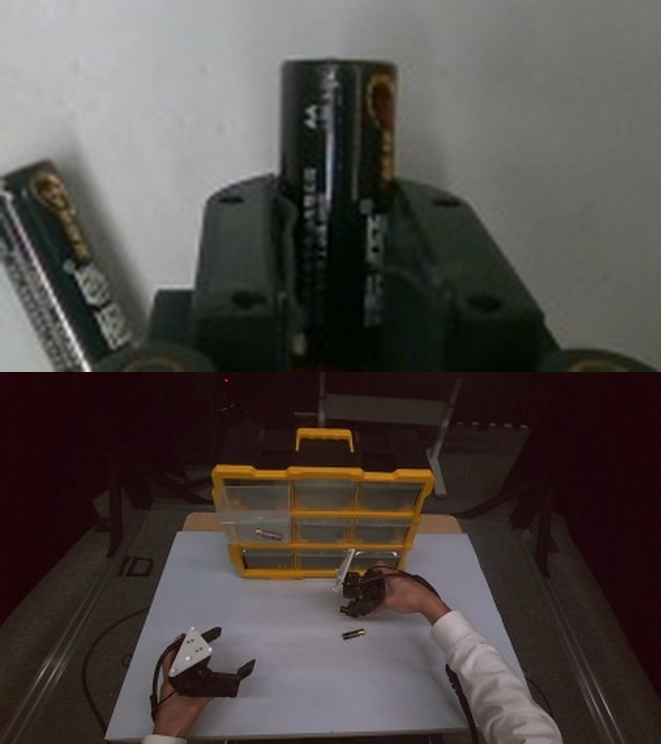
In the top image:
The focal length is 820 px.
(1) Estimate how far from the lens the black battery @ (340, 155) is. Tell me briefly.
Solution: Maybe 3.5 inches.
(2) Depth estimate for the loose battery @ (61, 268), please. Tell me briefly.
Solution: About 4.9 inches from the camera.
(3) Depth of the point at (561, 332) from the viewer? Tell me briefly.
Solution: Depth: 5.8 inches.
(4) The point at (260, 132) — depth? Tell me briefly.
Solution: Approximately 5.5 inches.
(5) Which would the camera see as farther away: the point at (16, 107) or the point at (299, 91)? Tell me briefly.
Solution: The point at (16, 107) lies farther out.
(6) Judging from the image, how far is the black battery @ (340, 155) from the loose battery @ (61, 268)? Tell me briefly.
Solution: Best guess: 2.3 inches.
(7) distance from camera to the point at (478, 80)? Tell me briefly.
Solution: Around 5.7 inches.
